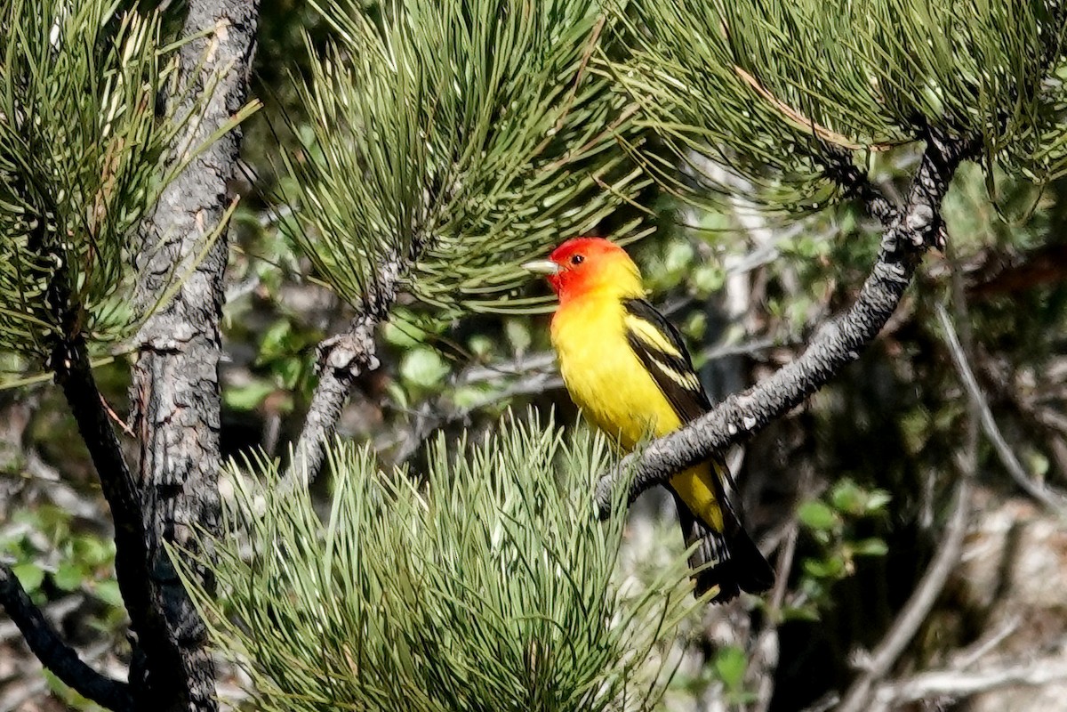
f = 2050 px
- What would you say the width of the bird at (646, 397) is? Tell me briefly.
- The width across the bird at (646, 397) works out to 4.9 cm.
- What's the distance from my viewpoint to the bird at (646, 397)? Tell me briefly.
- From where the picture was taken, the bird at (646, 397) is about 86.9 cm away.
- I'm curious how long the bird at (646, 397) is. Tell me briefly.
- The estimate for the length of the bird at (646, 397) is 17.0 cm.
